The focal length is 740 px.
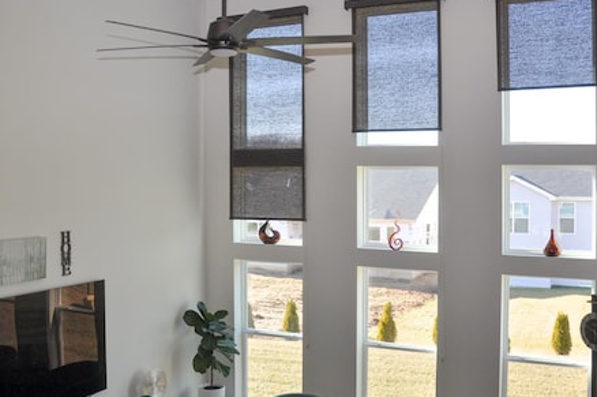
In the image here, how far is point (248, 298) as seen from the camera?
28.7 ft

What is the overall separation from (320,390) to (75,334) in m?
2.87

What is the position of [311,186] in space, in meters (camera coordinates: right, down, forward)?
(0.14, -0.13, 8.17)

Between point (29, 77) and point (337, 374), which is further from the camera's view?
point (337, 374)

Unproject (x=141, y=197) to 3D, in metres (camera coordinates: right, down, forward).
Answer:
(-1.63, -0.01, 7.60)

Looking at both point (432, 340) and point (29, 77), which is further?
point (432, 340)

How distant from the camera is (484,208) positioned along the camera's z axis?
745 centimetres

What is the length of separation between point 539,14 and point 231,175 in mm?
3648

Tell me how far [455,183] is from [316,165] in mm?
1523

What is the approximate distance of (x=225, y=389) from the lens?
8660mm

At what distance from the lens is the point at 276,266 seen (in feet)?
28.1

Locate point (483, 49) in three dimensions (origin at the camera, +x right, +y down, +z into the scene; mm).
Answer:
(1820, -1463, 7450)

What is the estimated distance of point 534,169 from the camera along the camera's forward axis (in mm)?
7413

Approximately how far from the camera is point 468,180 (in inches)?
296

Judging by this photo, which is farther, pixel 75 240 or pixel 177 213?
pixel 177 213

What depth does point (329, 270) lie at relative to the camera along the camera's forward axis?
812 centimetres

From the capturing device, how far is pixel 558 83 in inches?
281

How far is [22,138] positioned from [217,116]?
2.82 metres

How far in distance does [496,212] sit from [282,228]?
94.5 inches

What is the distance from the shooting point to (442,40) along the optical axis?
7.59 meters

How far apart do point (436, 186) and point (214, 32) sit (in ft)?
12.7
